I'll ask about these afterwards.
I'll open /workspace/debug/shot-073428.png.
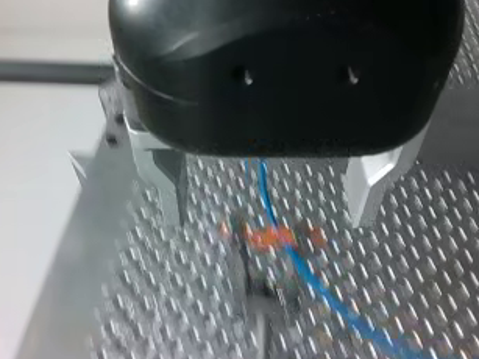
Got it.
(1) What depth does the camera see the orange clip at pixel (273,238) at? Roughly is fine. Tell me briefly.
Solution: It's roughly 382 millimetres from the lens.
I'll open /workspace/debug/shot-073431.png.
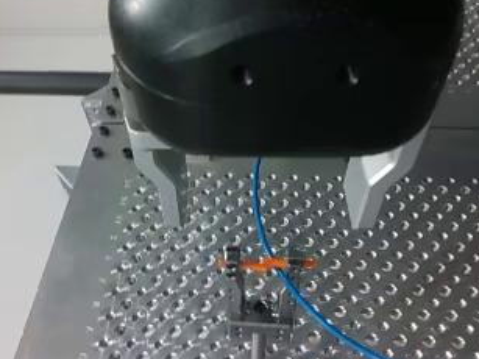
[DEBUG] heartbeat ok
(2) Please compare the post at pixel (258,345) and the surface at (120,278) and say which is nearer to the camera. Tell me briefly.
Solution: The post at pixel (258,345) sits closer.
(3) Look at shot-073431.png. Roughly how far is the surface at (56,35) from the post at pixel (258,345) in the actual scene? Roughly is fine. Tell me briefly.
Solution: Somewhere around 1815 millimetres.
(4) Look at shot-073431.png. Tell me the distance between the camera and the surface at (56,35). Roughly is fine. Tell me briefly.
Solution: Its depth is about 1805 millimetres.
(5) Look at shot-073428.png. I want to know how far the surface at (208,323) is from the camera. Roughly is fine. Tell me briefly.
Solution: Around 335 millimetres.
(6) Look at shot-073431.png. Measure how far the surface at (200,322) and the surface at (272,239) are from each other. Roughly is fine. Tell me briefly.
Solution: Best guess: 91 millimetres.
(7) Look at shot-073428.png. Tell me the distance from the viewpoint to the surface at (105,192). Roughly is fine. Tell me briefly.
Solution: The camera is 420 millimetres from the surface at (105,192).
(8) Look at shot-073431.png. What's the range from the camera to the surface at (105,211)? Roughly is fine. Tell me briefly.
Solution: Somewhere near 415 millimetres.
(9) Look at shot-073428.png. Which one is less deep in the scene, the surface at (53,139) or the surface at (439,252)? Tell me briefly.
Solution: The surface at (439,252), it seems.
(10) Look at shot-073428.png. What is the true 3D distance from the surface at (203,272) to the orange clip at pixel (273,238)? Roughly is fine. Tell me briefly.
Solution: The distance is about 63 millimetres.
